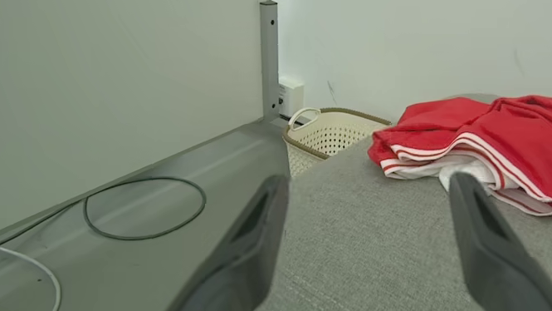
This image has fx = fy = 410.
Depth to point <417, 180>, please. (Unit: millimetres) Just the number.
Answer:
331
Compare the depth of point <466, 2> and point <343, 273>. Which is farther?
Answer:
point <466, 2>
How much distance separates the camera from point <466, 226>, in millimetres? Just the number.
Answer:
83
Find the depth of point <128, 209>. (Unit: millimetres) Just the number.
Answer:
801
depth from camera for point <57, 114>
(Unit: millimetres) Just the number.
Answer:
691
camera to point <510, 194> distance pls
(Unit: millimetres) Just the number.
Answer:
291
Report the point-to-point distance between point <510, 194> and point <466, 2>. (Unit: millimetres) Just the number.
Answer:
501
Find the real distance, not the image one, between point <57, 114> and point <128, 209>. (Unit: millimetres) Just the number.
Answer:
207
